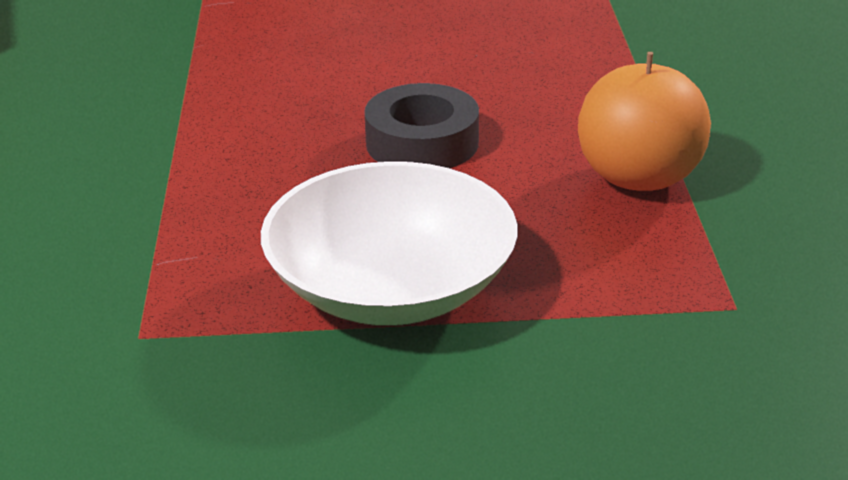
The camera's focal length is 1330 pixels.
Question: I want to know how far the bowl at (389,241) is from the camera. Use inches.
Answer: It's roughly 23.3 in from the lens.

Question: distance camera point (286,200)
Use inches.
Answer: It's about 22.6 in away.

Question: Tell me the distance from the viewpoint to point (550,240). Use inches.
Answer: Looks like 23.5 in.

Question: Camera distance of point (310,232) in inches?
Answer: Around 22.9 in.

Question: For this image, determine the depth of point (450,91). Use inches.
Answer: It's 26.6 in away.

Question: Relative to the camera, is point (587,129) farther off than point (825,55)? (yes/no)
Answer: no

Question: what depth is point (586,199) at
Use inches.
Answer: Estimated at 24.6 in.

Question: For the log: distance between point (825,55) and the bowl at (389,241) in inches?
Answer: Close to 11.9 in.

